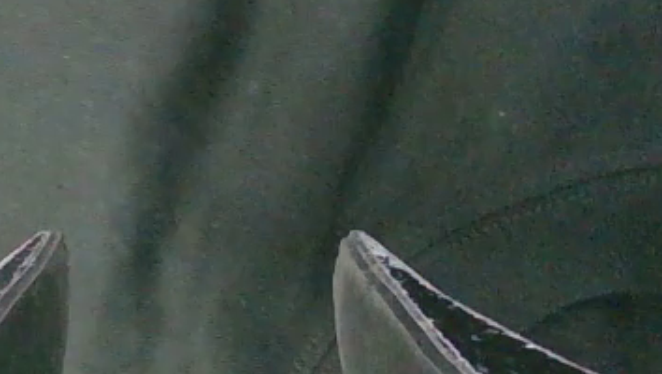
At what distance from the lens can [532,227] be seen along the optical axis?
16.3 centimetres

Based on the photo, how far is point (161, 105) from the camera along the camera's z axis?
0.179 meters

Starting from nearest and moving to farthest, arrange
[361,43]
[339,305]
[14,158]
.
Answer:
[339,305] → [361,43] → [14,158]

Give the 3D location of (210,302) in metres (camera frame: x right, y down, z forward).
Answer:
(-0.027, 0.026, 0.179)

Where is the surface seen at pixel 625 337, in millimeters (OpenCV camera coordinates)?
(54, 28, 162)

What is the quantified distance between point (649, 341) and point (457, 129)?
0.052 meters

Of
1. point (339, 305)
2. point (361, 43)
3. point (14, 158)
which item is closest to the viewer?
point (339, 305)

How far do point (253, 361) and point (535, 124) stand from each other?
3.03 inches

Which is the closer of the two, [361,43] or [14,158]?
[361,43]

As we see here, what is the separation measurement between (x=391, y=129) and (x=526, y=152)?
0.086 feet

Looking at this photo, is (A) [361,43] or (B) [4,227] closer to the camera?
(A) [361,43]

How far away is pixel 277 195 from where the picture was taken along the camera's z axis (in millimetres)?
174

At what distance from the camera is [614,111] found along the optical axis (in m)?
0.159

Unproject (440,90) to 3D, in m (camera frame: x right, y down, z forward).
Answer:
(0.021, -0.019, 0.165)

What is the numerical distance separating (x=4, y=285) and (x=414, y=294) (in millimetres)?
56

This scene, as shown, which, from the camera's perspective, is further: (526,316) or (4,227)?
(4,227)

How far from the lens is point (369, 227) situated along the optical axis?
0.559 ft

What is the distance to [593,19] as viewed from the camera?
15.8 cm

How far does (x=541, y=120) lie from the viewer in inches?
6.36

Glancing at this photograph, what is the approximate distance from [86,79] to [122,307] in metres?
0.054

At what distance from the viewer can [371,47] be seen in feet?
0.551

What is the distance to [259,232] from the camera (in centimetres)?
17.6

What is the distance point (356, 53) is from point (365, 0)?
11 millimetres
